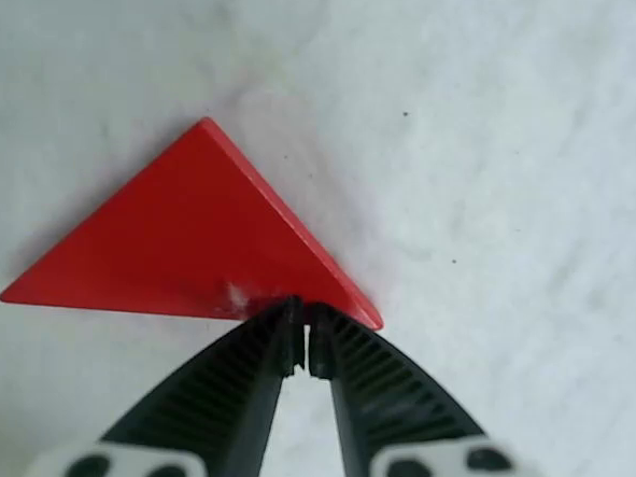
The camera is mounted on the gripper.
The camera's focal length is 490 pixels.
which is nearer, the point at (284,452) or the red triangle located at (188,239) The red triangle located at (188,239)
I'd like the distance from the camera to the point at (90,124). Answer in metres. 0.112 m
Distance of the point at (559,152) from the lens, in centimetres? 12.1 cm
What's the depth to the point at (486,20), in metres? 0.110 m
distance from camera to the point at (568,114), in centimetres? 11.8 cm
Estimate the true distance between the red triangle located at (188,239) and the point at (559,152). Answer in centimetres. 9.2 cm
